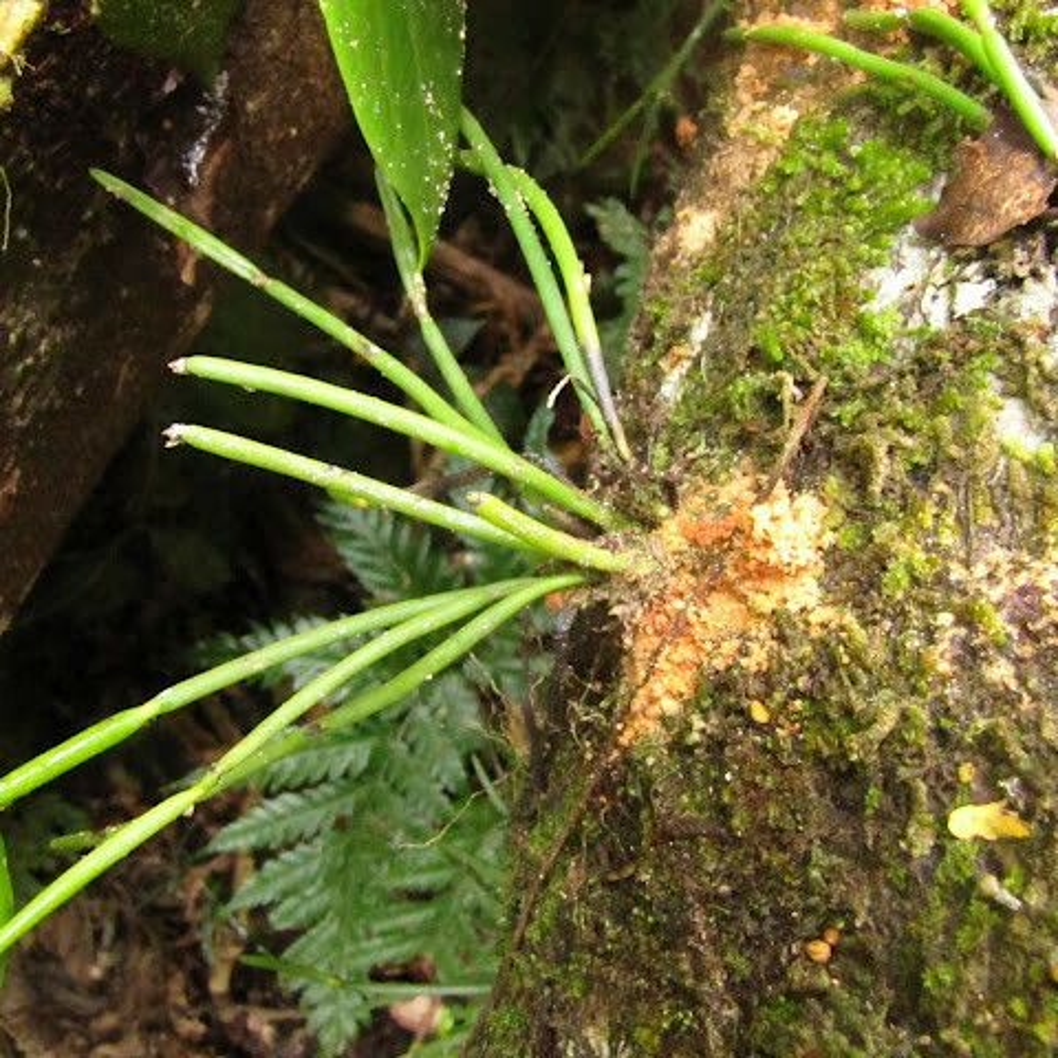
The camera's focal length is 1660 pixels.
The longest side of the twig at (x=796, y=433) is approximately 2.7 cm.
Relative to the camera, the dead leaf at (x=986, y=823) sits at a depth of 29.5 cm.
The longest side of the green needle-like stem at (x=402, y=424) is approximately 9.3 cm.
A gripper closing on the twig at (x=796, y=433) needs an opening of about 0.3 cm.
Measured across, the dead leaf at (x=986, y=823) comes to 0.7 cm.
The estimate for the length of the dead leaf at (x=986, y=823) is 1.5 cm.
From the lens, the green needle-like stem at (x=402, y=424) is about 32.8 cm away.
